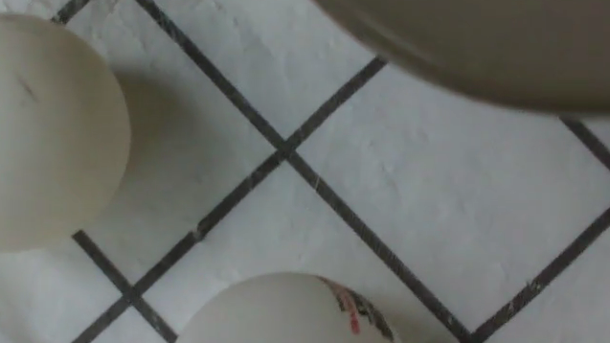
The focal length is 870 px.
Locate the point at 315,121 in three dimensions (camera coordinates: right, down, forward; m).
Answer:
(0.002, -0.010, 0.168)

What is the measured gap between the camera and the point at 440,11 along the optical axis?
7.1 cm

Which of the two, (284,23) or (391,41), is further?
(284,23)

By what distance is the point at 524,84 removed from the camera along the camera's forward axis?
7.0cm

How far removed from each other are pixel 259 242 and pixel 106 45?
0.161ft

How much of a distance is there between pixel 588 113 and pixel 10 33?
0.096 meters

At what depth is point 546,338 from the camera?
16.3cm

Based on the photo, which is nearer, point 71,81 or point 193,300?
point 71,81

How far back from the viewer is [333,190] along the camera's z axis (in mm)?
167

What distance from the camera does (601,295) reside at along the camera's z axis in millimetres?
163

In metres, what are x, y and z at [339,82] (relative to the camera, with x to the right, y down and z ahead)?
(0.007, -0.017, 0.168)

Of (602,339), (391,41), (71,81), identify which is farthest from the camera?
(602,339)

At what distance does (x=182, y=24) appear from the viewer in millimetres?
170

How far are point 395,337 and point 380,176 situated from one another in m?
0.034

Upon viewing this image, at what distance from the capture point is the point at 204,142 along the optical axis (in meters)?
0.168

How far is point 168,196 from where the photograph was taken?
16.8 cm

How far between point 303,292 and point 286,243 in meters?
0.027

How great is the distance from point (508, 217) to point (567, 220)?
0.035ft

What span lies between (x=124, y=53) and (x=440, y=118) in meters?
0.063

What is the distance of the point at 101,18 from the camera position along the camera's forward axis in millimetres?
169

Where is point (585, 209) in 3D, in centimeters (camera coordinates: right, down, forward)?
(5.2, 0.7, 16.5)

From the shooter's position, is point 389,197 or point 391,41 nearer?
point 391,41

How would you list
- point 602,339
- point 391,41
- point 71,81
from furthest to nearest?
1. point 602,339
2. point 71,81
3. point 391,41
